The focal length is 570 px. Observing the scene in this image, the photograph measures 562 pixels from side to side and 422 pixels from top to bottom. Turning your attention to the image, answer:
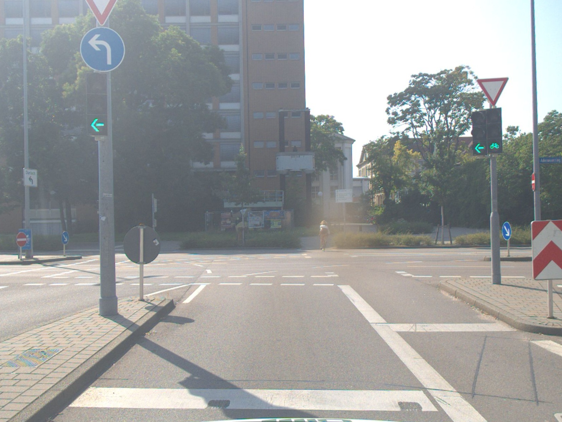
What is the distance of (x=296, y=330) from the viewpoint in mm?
7561

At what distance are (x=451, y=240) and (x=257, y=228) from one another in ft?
57.5

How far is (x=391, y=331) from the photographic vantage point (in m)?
7.39

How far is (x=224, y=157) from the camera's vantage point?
241ft

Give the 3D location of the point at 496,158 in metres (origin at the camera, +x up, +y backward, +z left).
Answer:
(3.54, -40.52, -15.35)

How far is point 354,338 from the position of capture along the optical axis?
7.00 metres

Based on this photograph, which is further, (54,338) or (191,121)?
(191,121)

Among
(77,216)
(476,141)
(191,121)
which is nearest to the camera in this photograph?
(476,141)

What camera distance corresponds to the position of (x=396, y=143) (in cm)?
7215

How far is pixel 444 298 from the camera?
990 centimetres

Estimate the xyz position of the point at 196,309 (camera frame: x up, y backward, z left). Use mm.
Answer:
(-1491, -9021, 1346)

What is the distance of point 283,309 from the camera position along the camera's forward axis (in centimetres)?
905

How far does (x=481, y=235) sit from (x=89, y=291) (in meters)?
26.0

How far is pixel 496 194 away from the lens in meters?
40.0

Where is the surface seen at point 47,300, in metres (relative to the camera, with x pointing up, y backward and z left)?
(-1.58, -10.45, 4.32)

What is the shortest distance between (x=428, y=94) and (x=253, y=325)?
5899cm

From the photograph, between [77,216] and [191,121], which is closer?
[191,121]

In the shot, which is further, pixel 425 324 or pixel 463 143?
pixel 463 143

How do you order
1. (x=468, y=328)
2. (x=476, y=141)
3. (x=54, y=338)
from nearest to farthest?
(x=54, y=338), (x=468, y=328), (x=476, y=141)

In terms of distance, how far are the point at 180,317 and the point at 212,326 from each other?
837mm

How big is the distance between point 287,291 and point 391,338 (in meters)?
4.16

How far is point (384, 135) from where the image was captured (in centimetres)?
6586

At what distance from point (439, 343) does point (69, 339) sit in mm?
4305
